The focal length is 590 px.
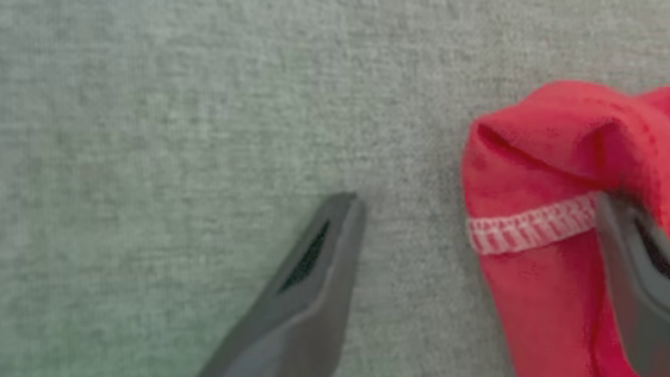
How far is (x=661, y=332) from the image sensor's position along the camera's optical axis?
70mm

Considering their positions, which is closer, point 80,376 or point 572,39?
point 80,376

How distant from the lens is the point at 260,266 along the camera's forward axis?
0.10 m

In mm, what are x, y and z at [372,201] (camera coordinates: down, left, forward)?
(2, -6, 100)

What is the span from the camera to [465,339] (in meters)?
0.10

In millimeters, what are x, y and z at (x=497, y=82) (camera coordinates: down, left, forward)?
(-20, -30, 108)

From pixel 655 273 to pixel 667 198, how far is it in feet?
0.06

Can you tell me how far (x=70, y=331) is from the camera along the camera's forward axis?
9.0cm

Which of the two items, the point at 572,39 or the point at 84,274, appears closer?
the point at 84,274

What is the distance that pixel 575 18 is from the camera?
4.50 inches

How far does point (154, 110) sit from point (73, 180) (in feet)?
0.05

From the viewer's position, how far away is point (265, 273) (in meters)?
0.10

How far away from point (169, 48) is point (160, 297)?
0.04 meters

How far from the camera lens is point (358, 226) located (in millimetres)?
95

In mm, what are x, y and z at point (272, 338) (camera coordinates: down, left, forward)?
(18, 7, 78)

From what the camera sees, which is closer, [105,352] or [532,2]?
[105,352]

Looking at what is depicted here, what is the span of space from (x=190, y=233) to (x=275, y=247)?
12mm

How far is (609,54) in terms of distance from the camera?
11.5cm

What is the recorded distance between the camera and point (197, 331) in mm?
93

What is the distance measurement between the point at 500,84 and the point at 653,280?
4.8cm
